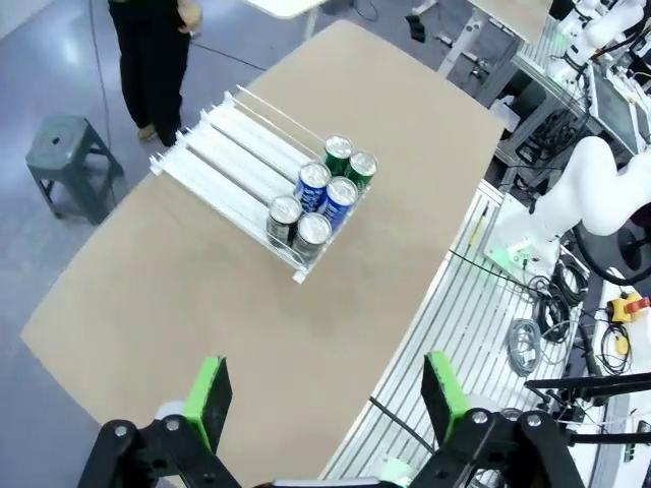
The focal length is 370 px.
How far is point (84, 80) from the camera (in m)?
1.715
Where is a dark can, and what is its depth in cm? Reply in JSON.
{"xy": [286, 210], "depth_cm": 57.5}
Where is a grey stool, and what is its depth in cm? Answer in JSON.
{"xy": [64, 141], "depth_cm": 113.2}
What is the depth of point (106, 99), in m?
1.657
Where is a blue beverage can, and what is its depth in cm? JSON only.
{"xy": [315, 173], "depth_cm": 59.0}
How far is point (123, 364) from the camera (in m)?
0.547
